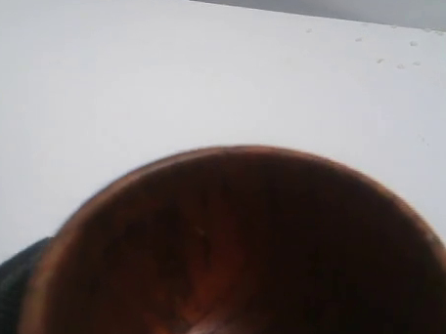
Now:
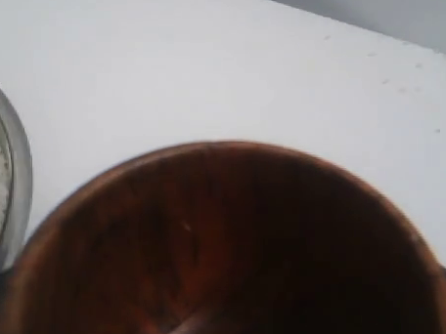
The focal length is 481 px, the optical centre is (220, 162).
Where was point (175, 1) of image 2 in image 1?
[142, 18]
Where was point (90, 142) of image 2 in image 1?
[46, 152]
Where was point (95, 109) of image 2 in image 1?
[53, 121]
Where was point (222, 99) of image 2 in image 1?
[198, 96]
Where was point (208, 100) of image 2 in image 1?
[182, 99]
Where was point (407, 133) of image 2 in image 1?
[413, 106]
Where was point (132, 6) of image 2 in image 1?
[96, 26]
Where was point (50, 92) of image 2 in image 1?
[2, 110]
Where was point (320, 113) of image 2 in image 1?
[310, 99]
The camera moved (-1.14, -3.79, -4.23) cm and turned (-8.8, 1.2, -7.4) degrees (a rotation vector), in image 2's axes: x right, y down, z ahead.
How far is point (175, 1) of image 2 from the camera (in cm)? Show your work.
Same point in image 1: (142, 18)
Lens distortion: small
With the camera's turn undone = (142, 18) rotated by (8.8, -1.2, 7.4) degrees = (152, -78)
Parallax in y = -78 - 1 = -79 px
Pixels from centre = -78 - 162 = -240 px
Depth = (focal length * move down - pixels from centre * move ahead) / parallax = (481 * (-3.79) - (-240) * (-4.23)) / (-79) = (-1822.99 - 1015.2) / (-79) = -2838.19 / (-79) = 35.9 cm
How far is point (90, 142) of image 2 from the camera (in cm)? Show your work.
Same point in image 1: (46, 152)
Lens distortion: small
With the camera's turn undone = (46, 152) rotated by (8.8, -1.2, 7.4) degrees = (39, 53)
Parallax in y = 53 - 142 = -89 px
Pixels from centre = 53 - 162 = -109 px
Depth = (focal length * move down - pixels from centre * move ahead) / parallax = (481 * (-3.79) - (-109) * (-4.23)) / (-89) = (-1822.99 - 461.07) / (-89) = -2284.06 / (-89) = 25.7 cm
